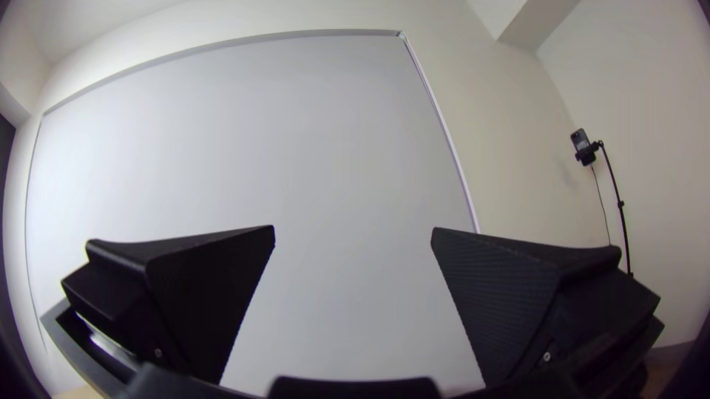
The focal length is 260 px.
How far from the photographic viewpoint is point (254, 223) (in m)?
0.586

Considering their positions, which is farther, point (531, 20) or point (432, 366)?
point (531, 20)

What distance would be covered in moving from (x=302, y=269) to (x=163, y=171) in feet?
1.587

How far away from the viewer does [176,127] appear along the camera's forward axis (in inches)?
25.10

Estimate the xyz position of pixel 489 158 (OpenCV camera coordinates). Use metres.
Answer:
(0.467, -0.035, 0.790)

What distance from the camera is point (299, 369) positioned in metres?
0.469

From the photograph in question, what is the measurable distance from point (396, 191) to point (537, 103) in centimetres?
91.6

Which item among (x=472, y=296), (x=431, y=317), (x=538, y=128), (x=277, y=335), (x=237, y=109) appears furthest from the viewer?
(x=538, y=128)

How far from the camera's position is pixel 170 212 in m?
0.549

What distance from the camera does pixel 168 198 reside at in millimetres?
561

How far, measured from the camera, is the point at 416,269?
0.615 m

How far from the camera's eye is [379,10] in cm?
97.8

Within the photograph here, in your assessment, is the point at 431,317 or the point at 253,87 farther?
the point at 253,87

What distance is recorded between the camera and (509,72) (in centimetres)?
101.0

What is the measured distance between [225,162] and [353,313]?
513 millimetres

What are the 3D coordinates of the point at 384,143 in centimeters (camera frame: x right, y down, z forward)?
(8.8, -7.2, 73.2)

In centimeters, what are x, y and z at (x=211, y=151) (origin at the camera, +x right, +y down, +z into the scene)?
(-40.0, -4.9, 63.4)

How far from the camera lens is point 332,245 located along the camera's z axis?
0.603m

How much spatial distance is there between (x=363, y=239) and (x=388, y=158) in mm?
240

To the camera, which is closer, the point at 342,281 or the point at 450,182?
the point at 342,281

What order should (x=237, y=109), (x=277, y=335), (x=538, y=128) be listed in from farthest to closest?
(x=538, y=128) → (x=237, y=109) → (x=277, y=335)

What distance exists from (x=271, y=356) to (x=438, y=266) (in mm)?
495

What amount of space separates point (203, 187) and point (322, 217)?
0.333 meters
